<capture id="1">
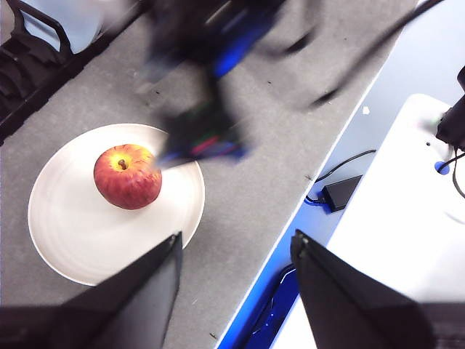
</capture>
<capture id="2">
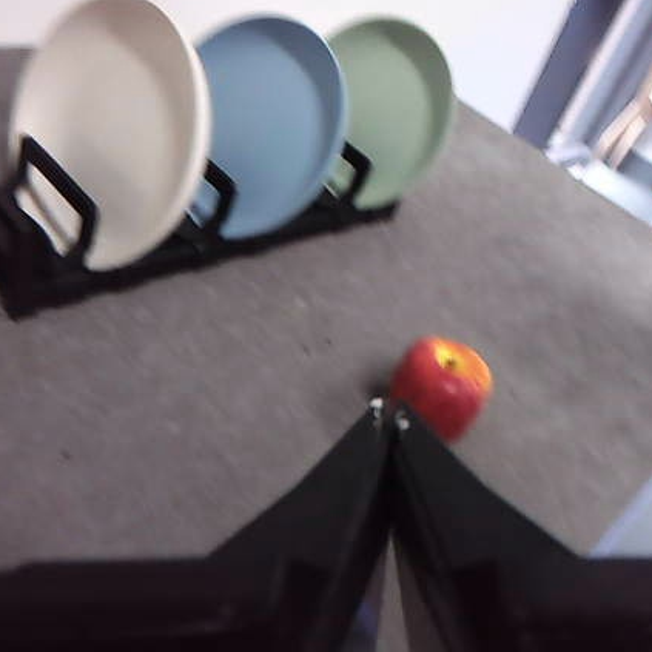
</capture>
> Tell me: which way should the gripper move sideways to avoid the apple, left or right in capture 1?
Right
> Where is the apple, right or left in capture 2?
Right
